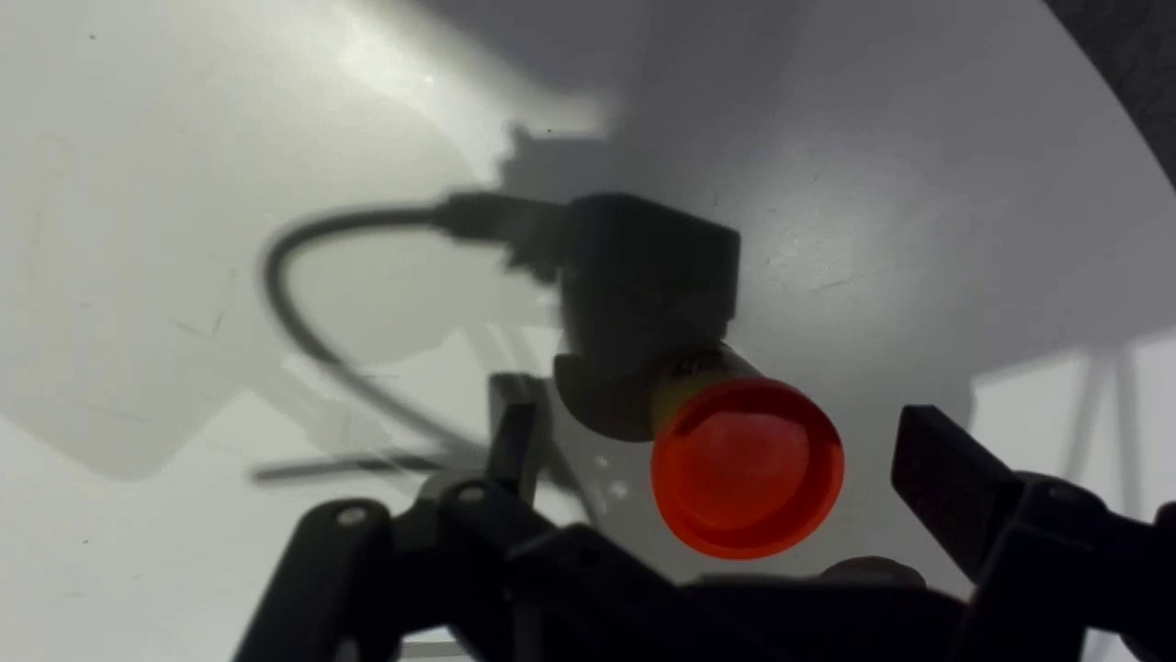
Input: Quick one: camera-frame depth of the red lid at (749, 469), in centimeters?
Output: 18.0 cm
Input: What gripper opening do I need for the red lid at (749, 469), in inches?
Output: 2.0 in
